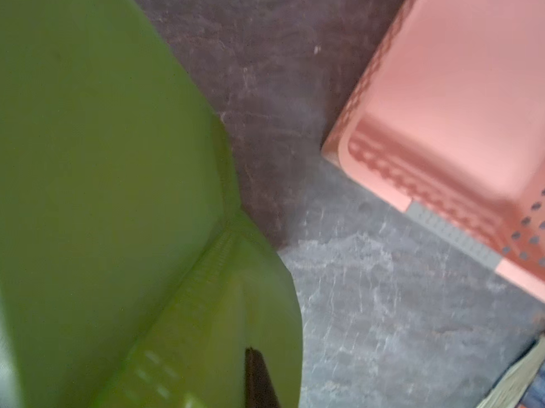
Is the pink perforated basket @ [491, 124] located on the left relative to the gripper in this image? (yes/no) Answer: No.
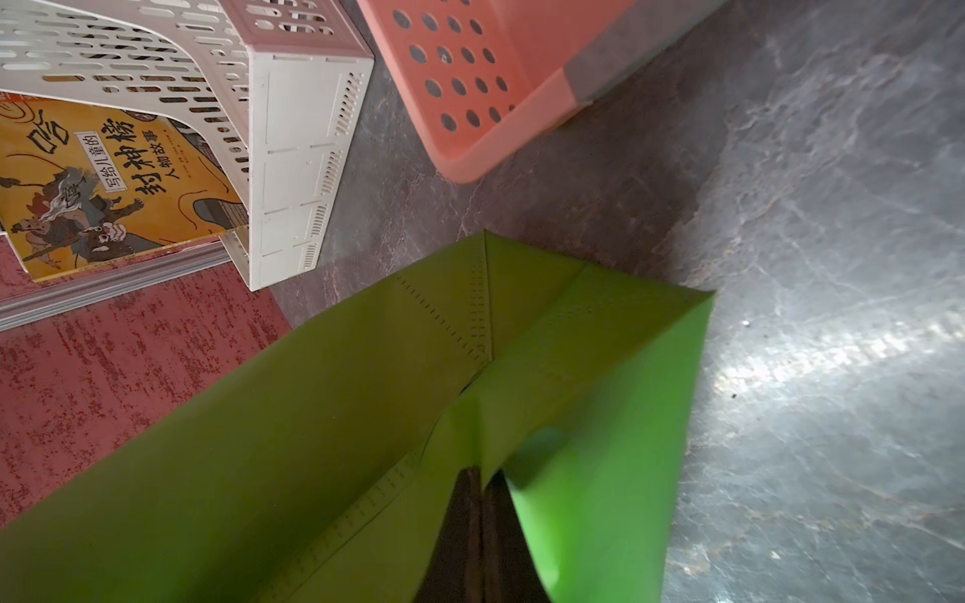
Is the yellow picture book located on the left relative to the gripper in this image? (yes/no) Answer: Yes.
